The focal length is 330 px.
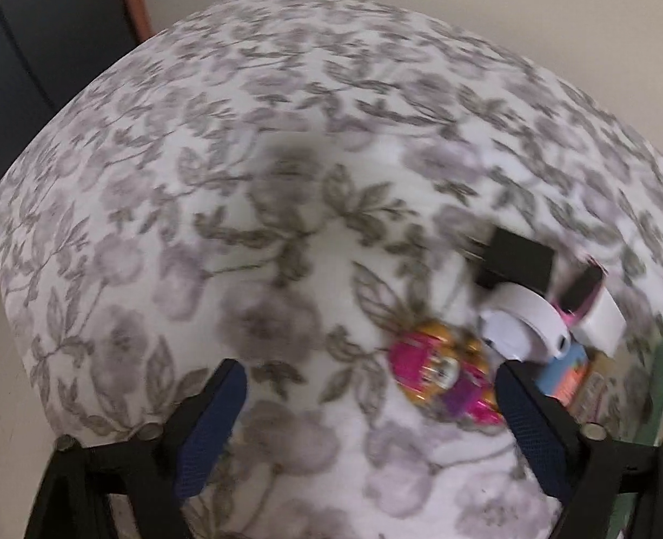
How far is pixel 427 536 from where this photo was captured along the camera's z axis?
0.15 m

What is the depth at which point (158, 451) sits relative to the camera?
0.217 ft

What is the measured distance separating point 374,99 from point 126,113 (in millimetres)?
311

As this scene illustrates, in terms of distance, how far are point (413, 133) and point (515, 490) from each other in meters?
0.29

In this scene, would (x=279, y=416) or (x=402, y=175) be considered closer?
(x=279, y=416)

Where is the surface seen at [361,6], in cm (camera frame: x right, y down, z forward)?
(3.4, -41.9, 40.6)

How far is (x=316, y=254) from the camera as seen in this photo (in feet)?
0.77

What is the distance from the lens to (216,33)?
400 mm

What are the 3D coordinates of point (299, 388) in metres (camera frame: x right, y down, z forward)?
(-0.021, 0.074, 0.198)

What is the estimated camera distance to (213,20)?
0.43m

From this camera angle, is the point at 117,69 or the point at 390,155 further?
the point at 117,69

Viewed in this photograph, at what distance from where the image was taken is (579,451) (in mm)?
55

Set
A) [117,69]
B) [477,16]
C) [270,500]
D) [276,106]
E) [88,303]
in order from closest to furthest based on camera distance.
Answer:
[270,500]
[88,303]
[276,106]
[477,16]
[117,69]

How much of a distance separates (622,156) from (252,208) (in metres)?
0.41

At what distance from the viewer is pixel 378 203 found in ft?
0.81

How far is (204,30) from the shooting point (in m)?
0.41

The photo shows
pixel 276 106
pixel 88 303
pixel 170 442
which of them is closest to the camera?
pixel 170 442

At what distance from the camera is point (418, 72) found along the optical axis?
31.8 cm

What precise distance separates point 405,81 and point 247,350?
30.4cm

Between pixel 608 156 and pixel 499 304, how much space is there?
0.27m

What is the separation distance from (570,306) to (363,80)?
294 mm

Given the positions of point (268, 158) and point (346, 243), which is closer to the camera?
point (346, 243)

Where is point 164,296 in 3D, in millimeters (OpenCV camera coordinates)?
(-127, 20, 229)
